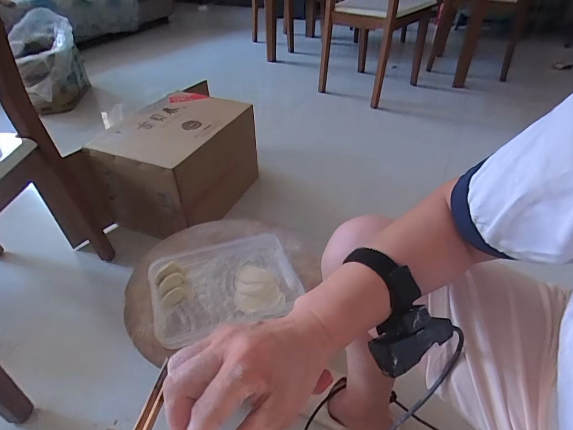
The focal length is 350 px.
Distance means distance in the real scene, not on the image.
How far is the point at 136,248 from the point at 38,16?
1.641m

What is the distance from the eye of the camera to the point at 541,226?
242 millimetres

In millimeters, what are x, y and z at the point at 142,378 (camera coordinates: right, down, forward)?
(-300, 339, 737)

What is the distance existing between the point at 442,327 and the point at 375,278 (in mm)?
76

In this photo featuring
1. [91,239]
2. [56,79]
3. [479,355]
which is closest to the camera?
[479,355]

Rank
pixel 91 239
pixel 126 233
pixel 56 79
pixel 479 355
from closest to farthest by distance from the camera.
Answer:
pixel 479 355, pixel 91 239, pixel 126 233, pixel 56 79

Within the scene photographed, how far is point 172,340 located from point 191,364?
443 mm

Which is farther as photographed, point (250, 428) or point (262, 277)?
point (262, 277)

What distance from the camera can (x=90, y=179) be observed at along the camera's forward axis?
1.040 metres

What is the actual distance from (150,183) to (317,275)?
0.513 metres

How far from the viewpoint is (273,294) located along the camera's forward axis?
0.708 m

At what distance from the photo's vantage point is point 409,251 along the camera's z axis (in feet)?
1.022

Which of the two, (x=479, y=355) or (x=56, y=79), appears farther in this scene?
(x=56, y=79)

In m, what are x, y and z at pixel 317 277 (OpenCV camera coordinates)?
(0.067, 0.135, 0.764)

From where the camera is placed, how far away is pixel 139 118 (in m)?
1.086

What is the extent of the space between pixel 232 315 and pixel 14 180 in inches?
29.28

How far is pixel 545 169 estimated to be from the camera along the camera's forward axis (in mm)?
228

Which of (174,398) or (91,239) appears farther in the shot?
(91,239)

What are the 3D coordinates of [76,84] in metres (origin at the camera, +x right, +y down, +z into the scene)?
(-1.155, -0.716, 1.949)

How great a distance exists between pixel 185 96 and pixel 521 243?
1223 mm

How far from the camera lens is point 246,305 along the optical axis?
685 millimetres

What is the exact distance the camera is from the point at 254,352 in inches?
8.62

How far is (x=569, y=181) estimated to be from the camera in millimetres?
215
